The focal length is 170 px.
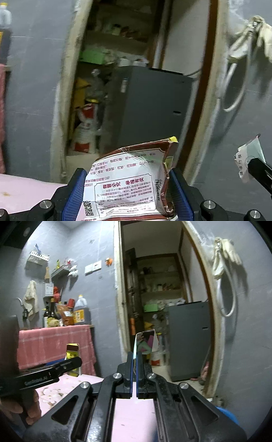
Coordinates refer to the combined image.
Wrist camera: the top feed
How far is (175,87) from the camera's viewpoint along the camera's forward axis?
3.798ft

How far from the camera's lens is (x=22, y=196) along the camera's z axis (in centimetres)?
22.8

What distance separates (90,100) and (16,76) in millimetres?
1089

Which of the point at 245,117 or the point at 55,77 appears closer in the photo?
the point at 55,77

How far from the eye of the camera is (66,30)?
543 mm

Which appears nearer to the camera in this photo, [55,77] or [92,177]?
[92,177]

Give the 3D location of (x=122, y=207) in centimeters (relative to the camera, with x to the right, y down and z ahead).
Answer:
(-0.8, 6.1, 9.3)

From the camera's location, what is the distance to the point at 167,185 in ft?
0.32

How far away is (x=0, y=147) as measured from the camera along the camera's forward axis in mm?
433

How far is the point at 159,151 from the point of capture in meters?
0.10

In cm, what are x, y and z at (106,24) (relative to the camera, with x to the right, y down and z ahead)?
(-32.2, -100.3, 175.3)

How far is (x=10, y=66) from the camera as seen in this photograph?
49.0 centimetres

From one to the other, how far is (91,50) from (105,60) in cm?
21.2

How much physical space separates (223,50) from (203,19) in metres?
0.62

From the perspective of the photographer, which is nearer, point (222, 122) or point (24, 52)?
point (24, 52)

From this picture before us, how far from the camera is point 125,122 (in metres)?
1.07

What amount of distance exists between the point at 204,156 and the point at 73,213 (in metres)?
0.91
